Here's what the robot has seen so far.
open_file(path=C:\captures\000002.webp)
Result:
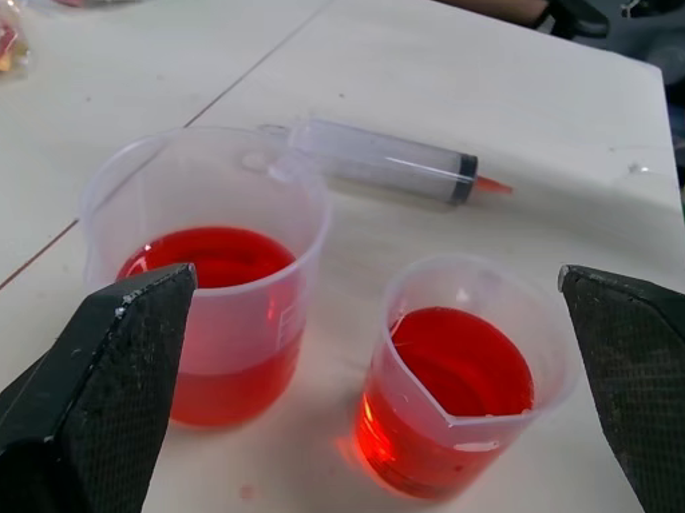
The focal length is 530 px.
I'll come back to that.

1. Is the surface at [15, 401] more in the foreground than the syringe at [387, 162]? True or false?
true
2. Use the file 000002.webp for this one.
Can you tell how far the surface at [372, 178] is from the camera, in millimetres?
around 370 millimetres
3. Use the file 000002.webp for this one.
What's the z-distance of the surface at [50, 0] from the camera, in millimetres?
around 495 millimetres
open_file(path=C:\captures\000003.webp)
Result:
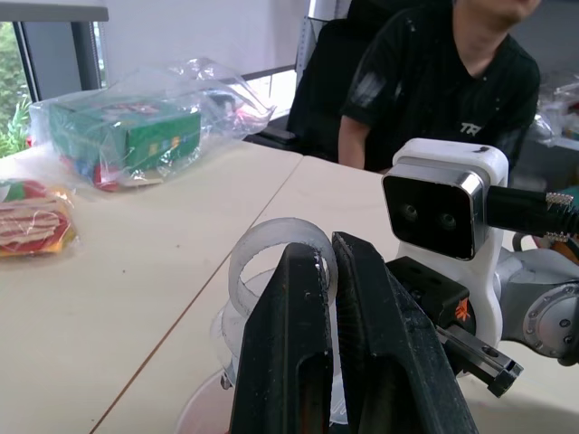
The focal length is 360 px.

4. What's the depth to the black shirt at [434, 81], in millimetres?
around 879 millimetres
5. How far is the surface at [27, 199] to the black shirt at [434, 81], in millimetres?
around 875 millimetres
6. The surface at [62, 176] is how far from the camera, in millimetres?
around 482 millimetres
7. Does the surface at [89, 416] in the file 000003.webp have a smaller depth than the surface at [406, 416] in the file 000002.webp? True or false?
false
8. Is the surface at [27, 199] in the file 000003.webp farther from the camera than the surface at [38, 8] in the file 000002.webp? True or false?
false
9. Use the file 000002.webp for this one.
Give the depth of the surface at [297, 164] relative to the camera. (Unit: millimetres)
around 229 millimetres
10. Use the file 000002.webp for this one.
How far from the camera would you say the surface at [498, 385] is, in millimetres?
around 215 millimetres
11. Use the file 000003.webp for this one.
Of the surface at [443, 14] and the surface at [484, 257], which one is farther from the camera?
the surface at [443, 14]
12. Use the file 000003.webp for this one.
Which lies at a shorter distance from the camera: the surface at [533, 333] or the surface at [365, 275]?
the surface at [365, 275]
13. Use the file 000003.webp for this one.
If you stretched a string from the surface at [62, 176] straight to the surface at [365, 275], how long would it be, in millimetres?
around 527 millimetres
